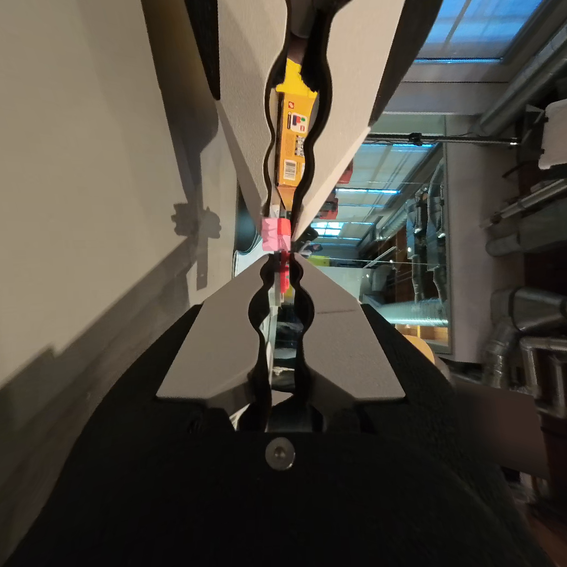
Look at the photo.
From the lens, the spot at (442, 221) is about three hundred fifty-nine centimetres away.
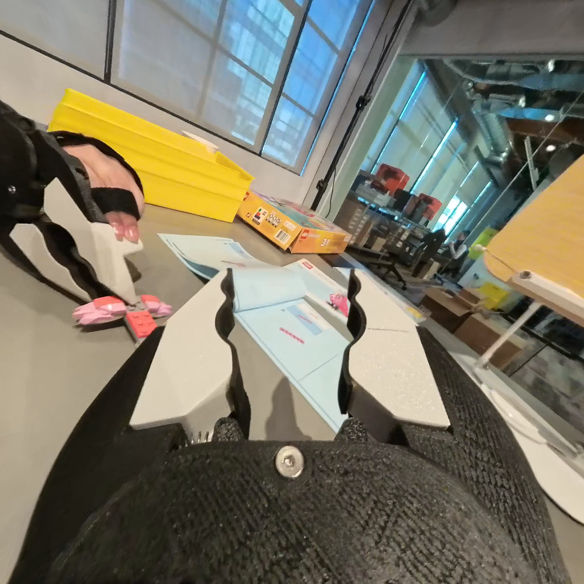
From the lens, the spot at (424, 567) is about four centimetres away.
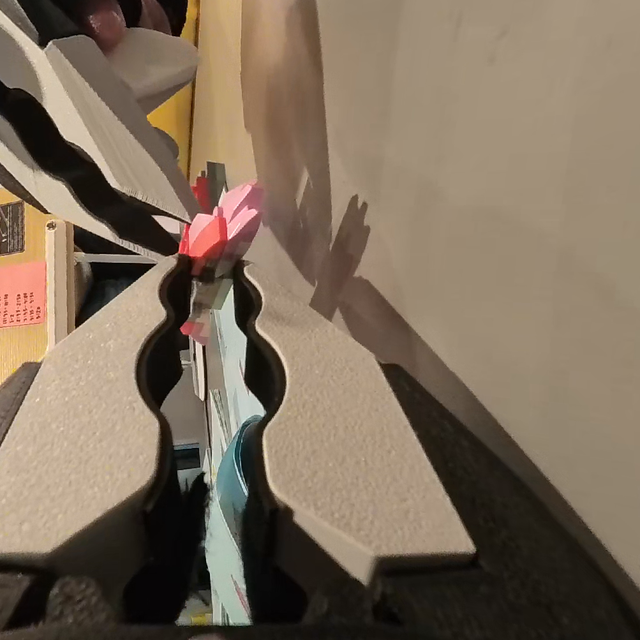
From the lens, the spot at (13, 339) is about fifty-four centimetres away.
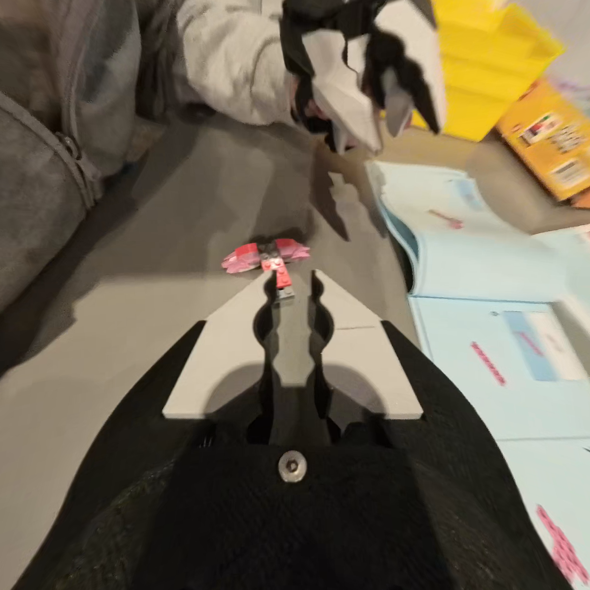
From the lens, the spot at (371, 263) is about twenty-one centimetres away.
